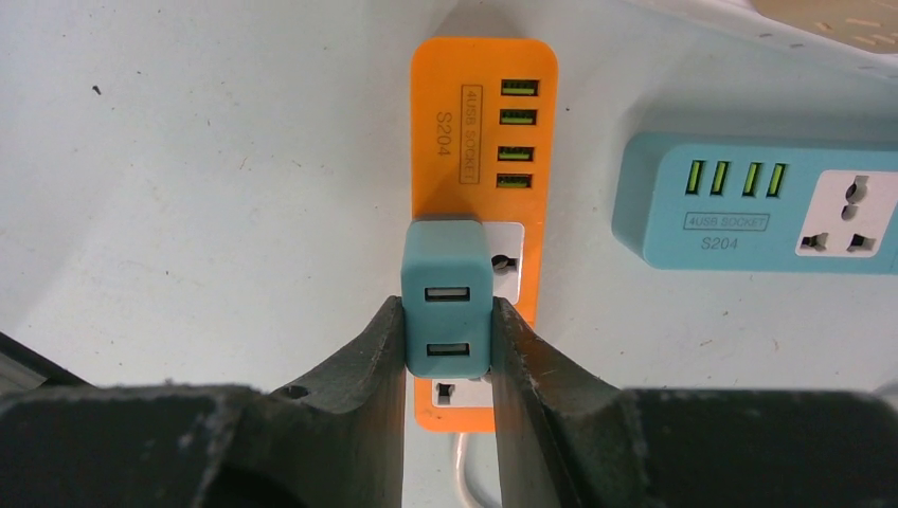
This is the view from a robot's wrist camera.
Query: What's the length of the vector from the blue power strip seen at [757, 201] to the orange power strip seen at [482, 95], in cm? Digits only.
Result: 11.0
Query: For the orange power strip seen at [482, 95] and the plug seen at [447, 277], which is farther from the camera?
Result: orange power strip
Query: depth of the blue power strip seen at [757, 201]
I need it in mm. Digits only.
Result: 168
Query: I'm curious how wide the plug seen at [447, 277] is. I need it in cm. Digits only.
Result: 2.5
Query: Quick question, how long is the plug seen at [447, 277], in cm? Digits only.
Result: 5.0
